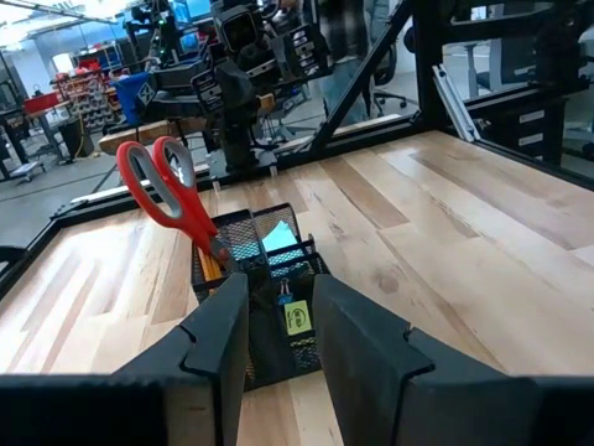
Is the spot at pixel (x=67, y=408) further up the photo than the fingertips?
no
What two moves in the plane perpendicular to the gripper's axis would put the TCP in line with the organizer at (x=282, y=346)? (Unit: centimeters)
1.2 cm right, then 12.4 cm down
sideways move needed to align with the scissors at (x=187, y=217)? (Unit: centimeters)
5.9 cm left
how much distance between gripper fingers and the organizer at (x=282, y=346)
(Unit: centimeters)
around 19.1 cm
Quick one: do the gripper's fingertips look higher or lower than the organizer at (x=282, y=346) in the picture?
higher
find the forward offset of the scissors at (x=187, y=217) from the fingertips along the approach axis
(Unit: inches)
around 7.6 in
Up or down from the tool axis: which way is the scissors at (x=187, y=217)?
down
